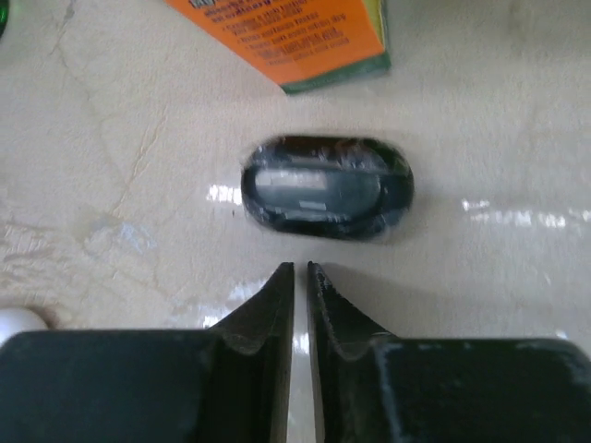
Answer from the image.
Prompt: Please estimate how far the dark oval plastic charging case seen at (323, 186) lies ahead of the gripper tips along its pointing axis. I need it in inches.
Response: 0.5in

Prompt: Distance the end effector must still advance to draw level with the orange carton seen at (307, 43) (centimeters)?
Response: 3.9cm

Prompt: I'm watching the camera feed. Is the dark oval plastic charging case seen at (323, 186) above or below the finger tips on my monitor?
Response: above

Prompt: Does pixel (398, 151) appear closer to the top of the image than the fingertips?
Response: yes

